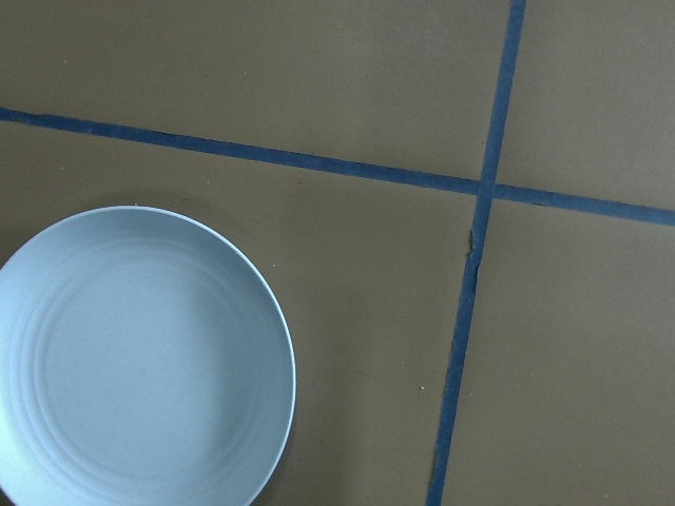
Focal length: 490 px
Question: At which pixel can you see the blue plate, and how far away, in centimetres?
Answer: <136, 357>, 34.3 centimeters

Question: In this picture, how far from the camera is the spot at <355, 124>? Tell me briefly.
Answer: Maybe 34.2 centimeters.

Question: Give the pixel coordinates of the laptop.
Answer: I can't spot any laptop.

